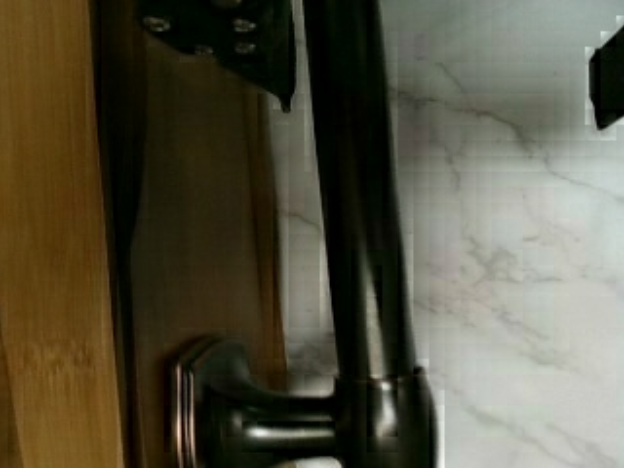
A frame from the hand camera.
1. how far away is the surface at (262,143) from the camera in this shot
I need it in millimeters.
Approx. 251 mm.
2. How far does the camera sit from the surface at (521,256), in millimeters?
Approx. 229 mm.
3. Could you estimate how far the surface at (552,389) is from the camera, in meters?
Approx. 0.225 m.
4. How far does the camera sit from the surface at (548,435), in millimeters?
Approx. 226 mm.
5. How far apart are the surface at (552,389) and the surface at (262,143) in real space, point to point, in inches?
Approx. 5.9 in.
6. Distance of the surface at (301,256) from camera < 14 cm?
No.
